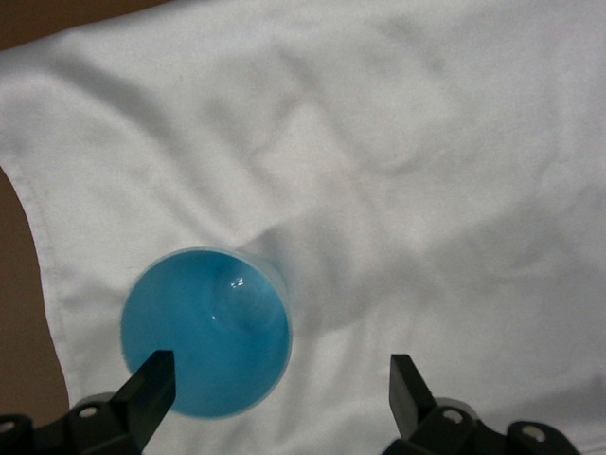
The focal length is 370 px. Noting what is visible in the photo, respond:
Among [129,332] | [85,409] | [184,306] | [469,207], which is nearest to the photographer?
[85,409]

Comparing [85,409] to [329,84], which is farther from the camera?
[329,84]

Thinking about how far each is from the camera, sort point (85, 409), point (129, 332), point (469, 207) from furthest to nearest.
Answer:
point (469, 207) > point (129, 332) > point (85, 409)

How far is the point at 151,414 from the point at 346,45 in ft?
0.753

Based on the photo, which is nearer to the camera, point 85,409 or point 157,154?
point 85,409

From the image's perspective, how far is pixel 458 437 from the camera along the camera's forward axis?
9.6 cm

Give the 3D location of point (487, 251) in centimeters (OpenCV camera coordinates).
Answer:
(11.5, 1.3, 23.3)

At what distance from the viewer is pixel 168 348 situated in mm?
186

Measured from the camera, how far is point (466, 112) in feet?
0.769

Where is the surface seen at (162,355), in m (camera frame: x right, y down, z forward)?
(-0.056, 0.048, 0.142)

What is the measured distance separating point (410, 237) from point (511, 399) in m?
0.119

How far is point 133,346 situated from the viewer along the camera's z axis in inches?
6.45

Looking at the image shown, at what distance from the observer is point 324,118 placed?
9.38 inches

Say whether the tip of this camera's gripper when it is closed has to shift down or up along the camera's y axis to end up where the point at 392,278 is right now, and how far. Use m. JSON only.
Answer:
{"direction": "up", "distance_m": 0.032}

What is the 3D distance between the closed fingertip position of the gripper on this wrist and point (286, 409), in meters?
0.087

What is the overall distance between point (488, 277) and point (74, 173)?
27.9cm

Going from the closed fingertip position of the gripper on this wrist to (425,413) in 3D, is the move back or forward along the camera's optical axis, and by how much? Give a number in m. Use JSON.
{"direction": "back", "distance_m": 0.052}

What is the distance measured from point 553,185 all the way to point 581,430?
15.2cm

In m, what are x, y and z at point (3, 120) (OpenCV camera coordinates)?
(-0.196, -0.071, 0.236)

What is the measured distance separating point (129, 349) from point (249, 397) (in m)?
0.058

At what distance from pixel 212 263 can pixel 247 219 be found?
3.6 cm

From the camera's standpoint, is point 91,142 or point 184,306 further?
point 91,142

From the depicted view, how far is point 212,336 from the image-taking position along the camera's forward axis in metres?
0.226

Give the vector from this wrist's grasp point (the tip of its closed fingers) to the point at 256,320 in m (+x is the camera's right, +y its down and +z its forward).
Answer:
(-0.022, -0.004, 0.074)

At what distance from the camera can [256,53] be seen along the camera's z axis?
23.9cm

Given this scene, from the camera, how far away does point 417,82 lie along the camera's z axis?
9.28 inches

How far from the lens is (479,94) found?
0.234 metres
